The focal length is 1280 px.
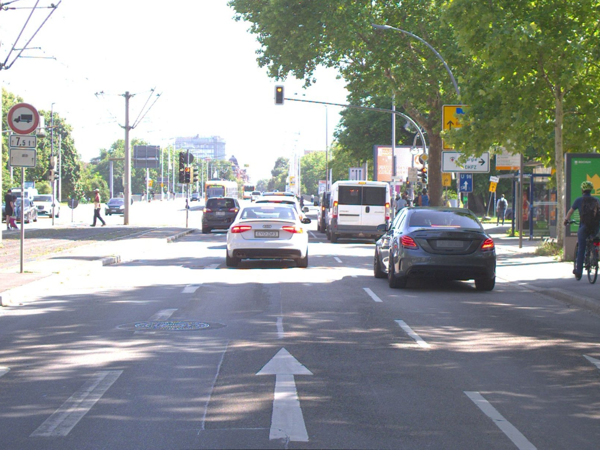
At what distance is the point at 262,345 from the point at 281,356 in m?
0.79

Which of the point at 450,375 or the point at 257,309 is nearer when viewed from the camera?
the point at 450,375

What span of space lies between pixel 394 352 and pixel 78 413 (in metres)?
4.38

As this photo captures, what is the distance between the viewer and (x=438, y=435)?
8.35m

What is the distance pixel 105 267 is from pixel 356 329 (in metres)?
14.2

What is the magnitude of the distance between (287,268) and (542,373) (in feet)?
51.4

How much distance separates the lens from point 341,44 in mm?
52256

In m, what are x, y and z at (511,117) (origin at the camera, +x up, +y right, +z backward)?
(2.74, 5.42, -33.07)

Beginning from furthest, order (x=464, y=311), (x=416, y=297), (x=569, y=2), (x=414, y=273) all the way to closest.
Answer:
(x=569, y=2)
(x=414, y=273)
(x=416, y=297)
(x=464, y=311)

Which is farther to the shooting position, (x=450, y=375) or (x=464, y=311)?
(x=464, y=311)

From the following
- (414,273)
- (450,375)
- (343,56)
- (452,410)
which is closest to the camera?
(452,410)

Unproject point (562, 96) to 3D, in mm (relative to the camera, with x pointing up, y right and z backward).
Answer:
(3386, 6942, -34073)

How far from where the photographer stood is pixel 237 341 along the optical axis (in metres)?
13.3

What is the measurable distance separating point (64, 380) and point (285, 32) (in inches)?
1712

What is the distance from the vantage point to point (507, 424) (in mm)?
8780

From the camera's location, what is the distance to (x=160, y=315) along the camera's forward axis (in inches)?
643

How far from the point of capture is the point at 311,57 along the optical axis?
178ft

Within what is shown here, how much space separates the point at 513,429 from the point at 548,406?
43.0 inches

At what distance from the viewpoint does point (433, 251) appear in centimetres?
2142

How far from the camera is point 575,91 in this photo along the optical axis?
108 ft

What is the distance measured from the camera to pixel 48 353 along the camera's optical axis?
12.6m

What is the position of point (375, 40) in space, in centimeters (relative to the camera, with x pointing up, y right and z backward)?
(798, 329, -5603)

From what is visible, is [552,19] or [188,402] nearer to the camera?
[188,402]
